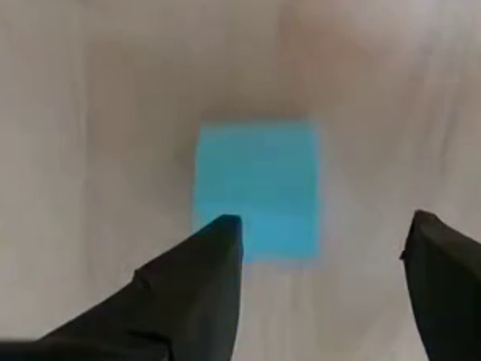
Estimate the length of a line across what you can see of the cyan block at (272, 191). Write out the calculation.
True span: about 2.8 cm
Edges: (192, 191), (319, 191)
Span in the image = 319 - 192 = 127 px
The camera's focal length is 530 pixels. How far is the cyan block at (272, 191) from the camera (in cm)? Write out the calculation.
Distance = focal length * true span / span in the image = 530 * 2.8 / 127 = 11.7 cm
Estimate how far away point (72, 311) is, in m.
0.156
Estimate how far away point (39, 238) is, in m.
0.150
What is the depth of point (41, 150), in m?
0.142
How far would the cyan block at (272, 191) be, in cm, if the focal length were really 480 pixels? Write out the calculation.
Distance = focal length * true span / span in the image = 480 * 2.8 / 127 = 10.6 cm
